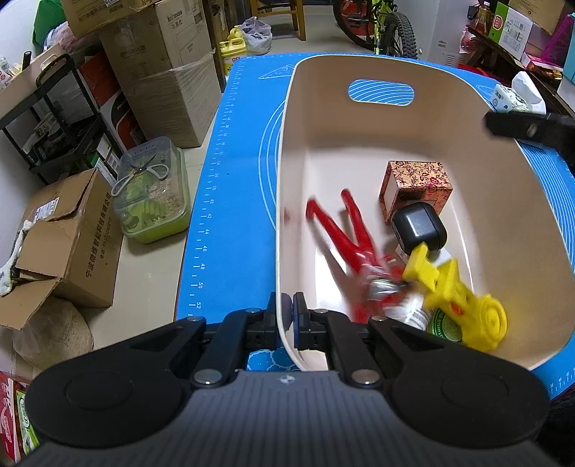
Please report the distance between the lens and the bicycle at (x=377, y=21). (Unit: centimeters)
81.3 centimeters
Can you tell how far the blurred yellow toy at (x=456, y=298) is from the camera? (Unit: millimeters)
165 millimeters
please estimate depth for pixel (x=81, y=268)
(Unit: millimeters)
552 millimeters
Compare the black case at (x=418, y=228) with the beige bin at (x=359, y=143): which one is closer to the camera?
the black case
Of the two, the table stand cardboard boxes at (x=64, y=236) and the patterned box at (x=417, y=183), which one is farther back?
the table stand cardboard boxes
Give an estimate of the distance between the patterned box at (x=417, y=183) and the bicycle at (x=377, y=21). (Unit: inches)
42.1 inches
